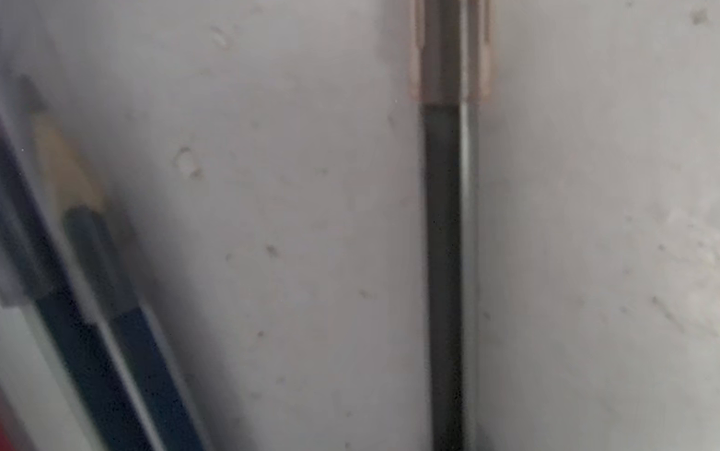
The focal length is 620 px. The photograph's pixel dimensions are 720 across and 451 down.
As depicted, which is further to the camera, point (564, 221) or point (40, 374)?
point (40, 374)

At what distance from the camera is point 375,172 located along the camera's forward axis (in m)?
0.085

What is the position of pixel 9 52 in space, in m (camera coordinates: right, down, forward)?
(-0.046, -0.023, 0.091)

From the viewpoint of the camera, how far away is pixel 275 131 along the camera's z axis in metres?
0.086

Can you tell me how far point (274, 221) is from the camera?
0.301ft

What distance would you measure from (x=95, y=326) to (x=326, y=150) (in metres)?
0.040

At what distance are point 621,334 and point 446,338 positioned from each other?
2.5 centimetres

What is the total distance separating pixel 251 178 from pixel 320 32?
0.072 feet

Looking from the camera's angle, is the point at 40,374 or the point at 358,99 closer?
the point at 358,99

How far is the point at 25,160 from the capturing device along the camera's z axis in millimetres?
93

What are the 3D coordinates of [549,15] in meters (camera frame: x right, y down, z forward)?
(0.023, -0.024, 0.072)

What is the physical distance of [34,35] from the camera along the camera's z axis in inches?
3.52

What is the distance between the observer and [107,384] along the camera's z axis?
0.324 feet

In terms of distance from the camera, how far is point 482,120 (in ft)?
0.259

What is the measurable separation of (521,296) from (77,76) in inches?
2.64

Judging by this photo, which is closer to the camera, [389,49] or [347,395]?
[389,49]

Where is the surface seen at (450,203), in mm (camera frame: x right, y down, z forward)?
(12, -3, 80)

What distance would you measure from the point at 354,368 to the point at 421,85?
0.043 meters

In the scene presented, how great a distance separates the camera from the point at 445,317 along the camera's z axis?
0.280ft

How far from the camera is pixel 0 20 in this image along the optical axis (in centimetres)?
9.0

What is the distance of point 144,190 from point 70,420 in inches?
1.66
